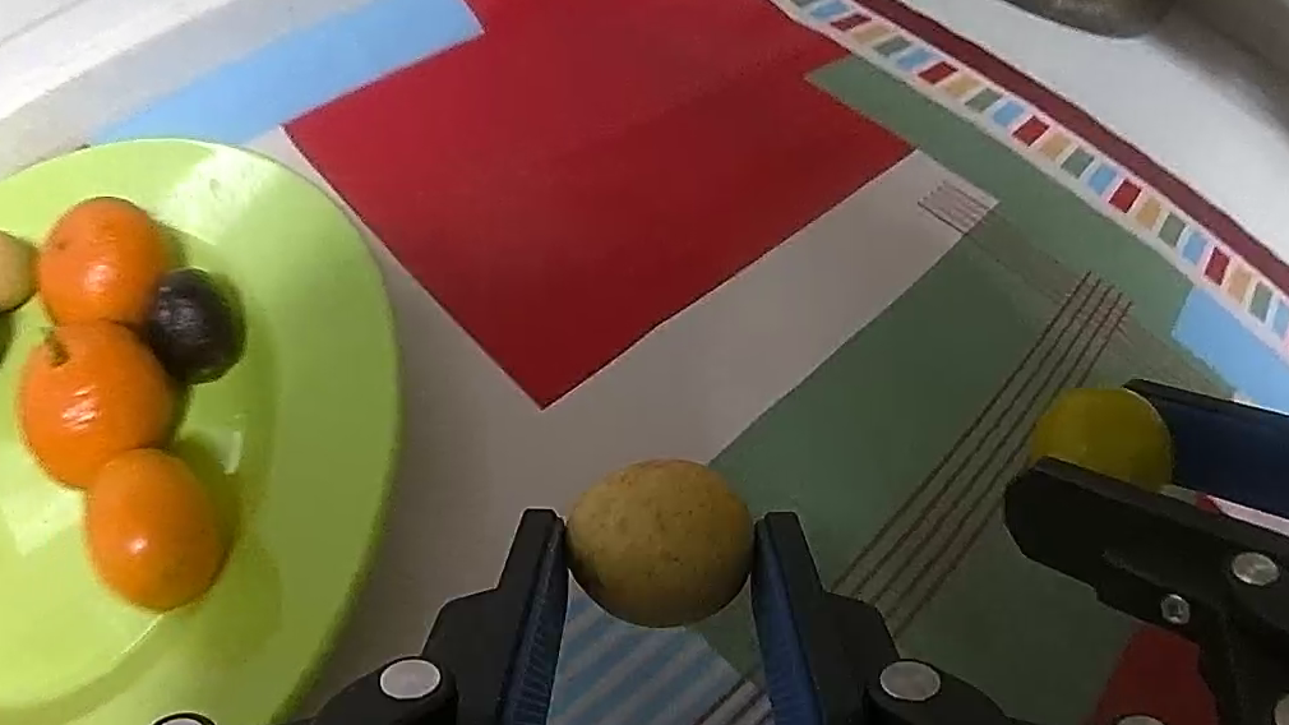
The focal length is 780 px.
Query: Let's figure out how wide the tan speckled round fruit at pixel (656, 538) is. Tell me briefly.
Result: My estimate is 2.7 cm.
